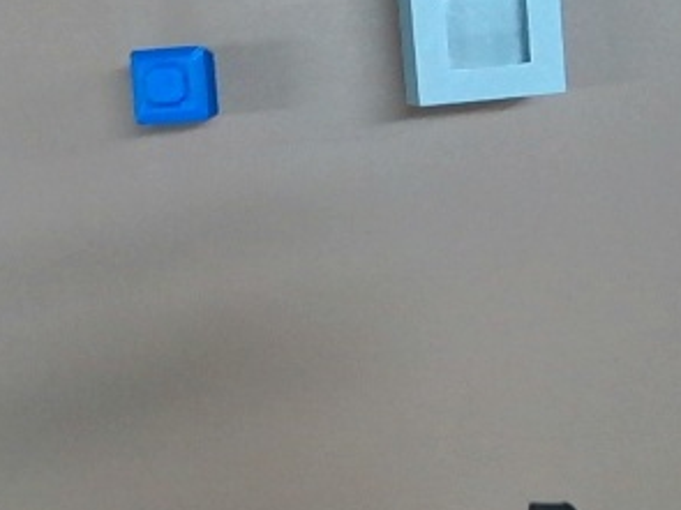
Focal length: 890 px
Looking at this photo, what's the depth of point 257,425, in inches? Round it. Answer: Roughly 26 in
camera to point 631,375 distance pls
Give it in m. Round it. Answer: Roughly 0.65 m
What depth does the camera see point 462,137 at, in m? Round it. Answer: Roughly 0.62 m
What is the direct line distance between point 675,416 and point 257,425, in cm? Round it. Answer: Roughly 31 cm
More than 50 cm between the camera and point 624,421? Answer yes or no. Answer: Yes
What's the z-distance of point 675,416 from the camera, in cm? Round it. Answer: Roughly 66 cm
